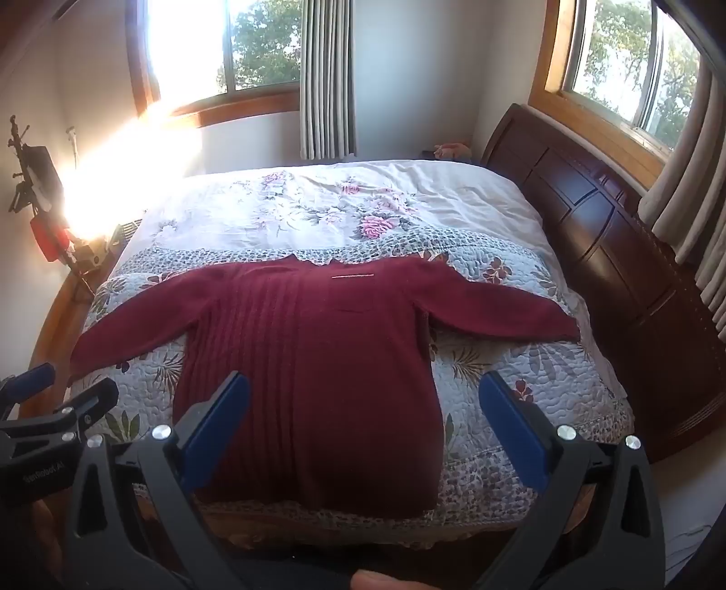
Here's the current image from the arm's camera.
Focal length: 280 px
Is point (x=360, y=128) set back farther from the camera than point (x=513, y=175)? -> yes
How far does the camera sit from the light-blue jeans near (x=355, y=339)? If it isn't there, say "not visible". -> not visible
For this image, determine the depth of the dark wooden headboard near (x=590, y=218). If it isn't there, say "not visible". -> 0.78m
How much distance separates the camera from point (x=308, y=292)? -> 0.51m
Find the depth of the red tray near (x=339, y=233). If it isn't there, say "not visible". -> not visible
